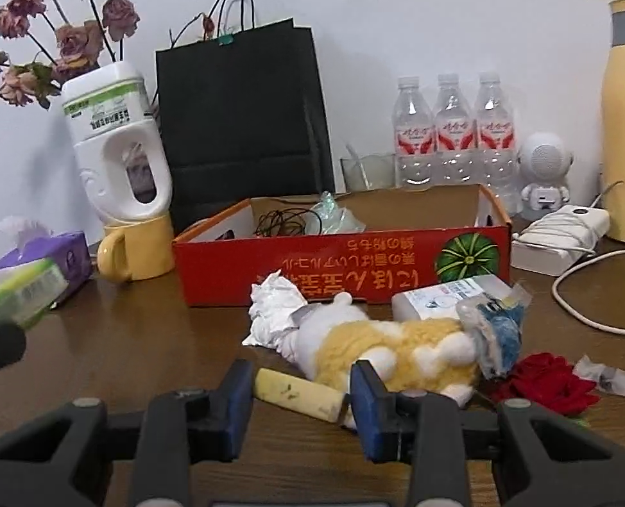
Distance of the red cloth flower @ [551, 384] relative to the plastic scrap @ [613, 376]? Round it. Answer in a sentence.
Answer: The straight-line distance between the plastic scrap @ [613, 376] and the red cloth flower @ [551, 384] is 7 cm.
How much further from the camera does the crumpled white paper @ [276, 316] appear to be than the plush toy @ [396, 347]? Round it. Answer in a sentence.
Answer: The depth offset of the crumpled white paper @ [276, 316] relative to the plush toy @ [396, 347] is 13 cm.
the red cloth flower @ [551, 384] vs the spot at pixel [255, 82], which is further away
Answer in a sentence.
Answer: Of the red cloth flower @ [551, 384] and the spot at pixel [255, 82], the one sitting further away is the spot at pixel [255, 82].
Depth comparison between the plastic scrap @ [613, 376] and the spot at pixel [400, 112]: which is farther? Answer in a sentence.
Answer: Between the plastic scrap @ [613, 376] and the spot at pixel [400, 112], the one lying at greater depth is the spot at pixel [400, 112].
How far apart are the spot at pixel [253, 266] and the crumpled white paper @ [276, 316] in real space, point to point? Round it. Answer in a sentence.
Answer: Between the spot at pixel [253, 266] and the crumpled white paper @ [276, 316], the distance is 9 cm.
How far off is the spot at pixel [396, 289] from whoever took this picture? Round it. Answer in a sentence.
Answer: The distance from the camera to the spot at pixel [396, 289] is 43 cm.
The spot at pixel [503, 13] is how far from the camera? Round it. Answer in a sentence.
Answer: The range from the camera to the spot at pixel [503, 13] is 63 cm.
